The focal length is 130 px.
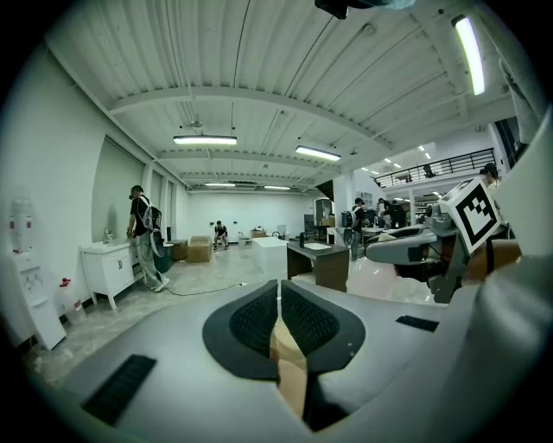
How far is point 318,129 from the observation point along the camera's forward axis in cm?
236.0

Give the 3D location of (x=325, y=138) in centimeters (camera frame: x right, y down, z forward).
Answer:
(114.0, -186.8, 270.0)

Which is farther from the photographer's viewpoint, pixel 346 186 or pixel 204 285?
pixel 346 186

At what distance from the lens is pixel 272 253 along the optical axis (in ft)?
9.048

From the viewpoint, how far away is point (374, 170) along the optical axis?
4.346 meters

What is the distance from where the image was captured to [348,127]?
1938 millimetres

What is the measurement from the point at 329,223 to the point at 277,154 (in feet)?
10.753

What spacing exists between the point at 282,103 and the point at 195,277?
3.503 meters

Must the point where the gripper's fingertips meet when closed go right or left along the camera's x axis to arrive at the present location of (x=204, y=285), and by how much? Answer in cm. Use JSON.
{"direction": "left", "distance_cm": 131.9}

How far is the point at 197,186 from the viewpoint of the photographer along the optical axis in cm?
482.8

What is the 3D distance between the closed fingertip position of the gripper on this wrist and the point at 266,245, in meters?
2.930

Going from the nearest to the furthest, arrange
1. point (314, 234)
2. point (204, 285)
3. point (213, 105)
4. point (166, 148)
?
1. point (213, 105)
2. point (204, 285)
3. point (166, 148)
4. point (314, 234)

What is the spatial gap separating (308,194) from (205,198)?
4347 millimetres

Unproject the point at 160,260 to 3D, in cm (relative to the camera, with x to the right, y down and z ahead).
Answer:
(-264.6, 96.2, 227.3)

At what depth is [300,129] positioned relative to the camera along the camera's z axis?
94.35 inches

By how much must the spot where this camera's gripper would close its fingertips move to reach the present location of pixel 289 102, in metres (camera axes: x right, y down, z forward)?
(0.182, -1.776, 1.450)

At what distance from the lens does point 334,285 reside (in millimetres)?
1342

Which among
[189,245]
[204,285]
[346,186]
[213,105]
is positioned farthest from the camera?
[346,186]

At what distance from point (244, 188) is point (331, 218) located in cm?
368.4

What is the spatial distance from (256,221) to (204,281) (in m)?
3.336

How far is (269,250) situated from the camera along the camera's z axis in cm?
273.5

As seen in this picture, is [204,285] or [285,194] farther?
[285,194]

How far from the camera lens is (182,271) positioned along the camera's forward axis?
2.535m

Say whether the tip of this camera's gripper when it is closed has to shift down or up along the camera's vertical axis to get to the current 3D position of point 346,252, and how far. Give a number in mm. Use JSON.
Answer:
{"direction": "down", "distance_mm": 350}

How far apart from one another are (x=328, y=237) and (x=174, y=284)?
4522 mm

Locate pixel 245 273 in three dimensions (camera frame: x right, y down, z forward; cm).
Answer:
(-68.8, 123.6, 267.6)

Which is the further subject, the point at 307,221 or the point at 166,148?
the point at 307,221
